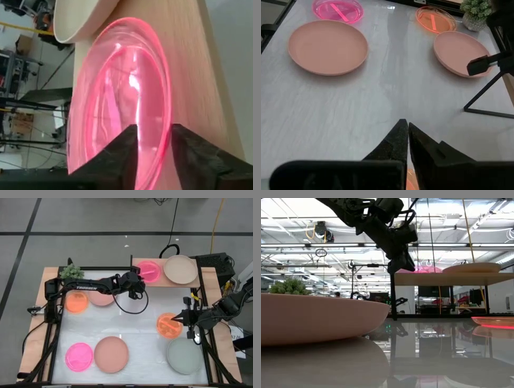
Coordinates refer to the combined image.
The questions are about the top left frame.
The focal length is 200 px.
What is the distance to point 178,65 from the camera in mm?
119

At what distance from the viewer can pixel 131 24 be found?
0.156 metres

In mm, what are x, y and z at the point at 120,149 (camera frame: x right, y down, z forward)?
(-2, 20, 75)

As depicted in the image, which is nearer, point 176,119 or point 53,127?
point 176,119

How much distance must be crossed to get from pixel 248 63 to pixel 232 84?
0.097ft

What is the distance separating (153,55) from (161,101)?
3.1 cm

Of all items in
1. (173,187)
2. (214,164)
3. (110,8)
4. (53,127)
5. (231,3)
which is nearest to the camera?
(214,164)

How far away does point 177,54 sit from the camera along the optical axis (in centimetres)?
12.1

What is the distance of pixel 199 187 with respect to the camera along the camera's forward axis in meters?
0.071

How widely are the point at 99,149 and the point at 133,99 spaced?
0.057 metres

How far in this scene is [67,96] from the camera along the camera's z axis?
2.590 m

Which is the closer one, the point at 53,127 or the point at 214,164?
the point at 214,164

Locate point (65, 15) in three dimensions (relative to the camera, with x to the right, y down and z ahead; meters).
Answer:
(-0.085, -0.112, 0.292)

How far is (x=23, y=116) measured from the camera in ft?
12.464

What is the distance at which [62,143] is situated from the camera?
2.737m

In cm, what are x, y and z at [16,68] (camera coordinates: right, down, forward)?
(-238.9, -57.7, 450.9)

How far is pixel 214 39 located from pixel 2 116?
281.1 centimetres

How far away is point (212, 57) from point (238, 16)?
192 millimetres

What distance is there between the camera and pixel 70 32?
275 millimetres

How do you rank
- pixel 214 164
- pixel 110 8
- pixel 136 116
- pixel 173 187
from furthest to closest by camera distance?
pixel 110 8, pixel 136 116, pixel 173 187, pixel 214 164

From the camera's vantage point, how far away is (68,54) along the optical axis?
3603 mm

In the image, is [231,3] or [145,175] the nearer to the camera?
[145,175]

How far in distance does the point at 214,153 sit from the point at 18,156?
15.308 feet
